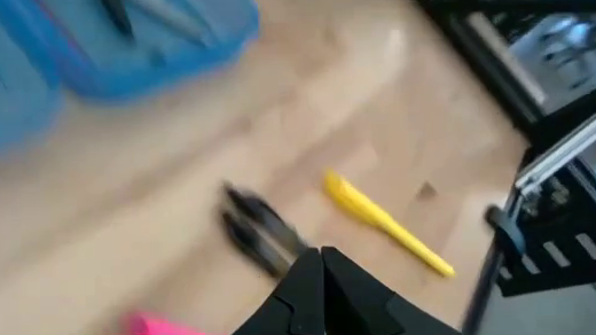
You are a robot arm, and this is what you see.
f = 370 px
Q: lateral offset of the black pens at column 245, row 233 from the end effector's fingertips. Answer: left 32 mm
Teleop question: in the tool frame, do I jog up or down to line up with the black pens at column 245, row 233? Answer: down
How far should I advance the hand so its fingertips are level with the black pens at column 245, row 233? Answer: approx. 108 mm
